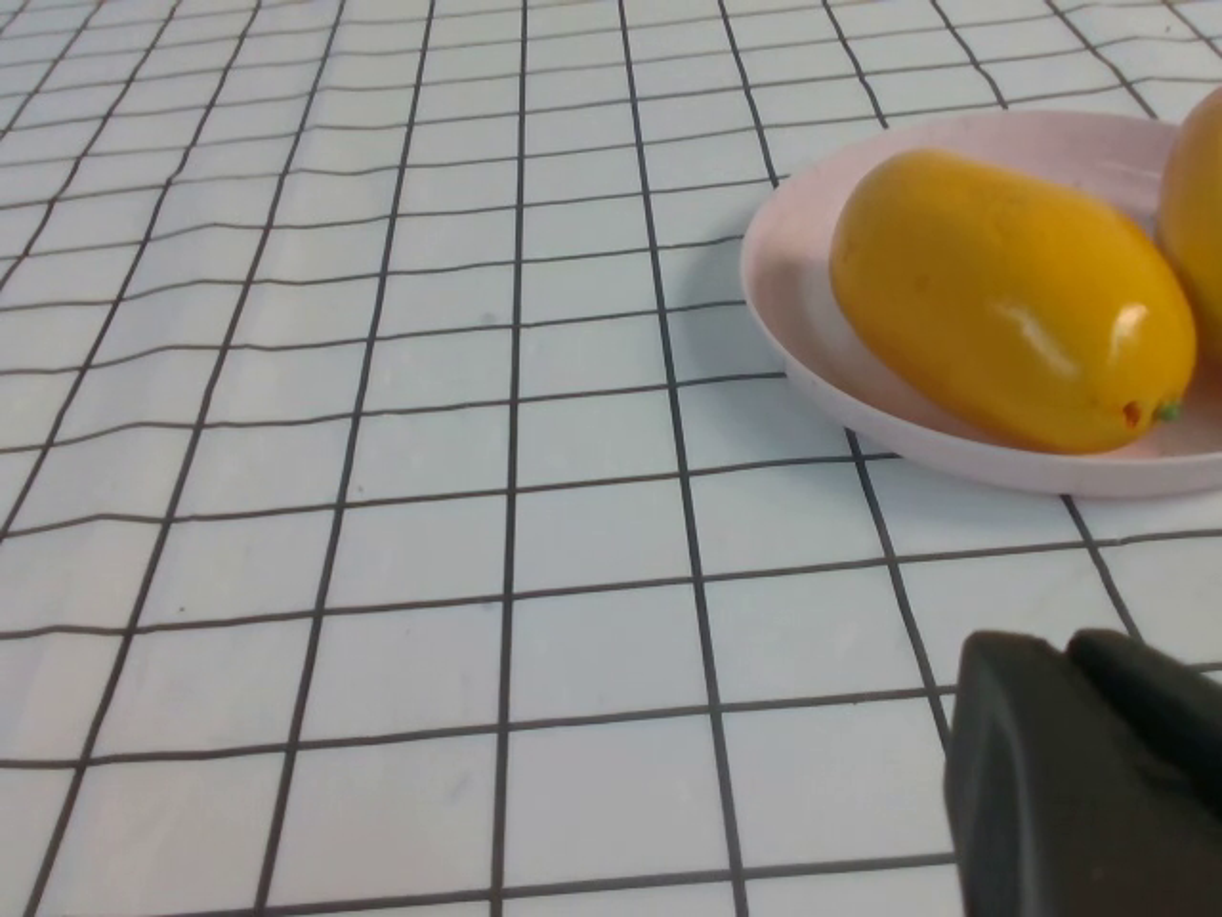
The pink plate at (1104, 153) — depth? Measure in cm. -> 40.0cm
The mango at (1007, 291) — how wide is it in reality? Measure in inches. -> 2.5in
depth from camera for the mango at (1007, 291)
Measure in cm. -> 28.5cm
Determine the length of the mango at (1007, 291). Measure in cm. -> 10.8cm
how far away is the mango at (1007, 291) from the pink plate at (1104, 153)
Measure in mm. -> 150mm
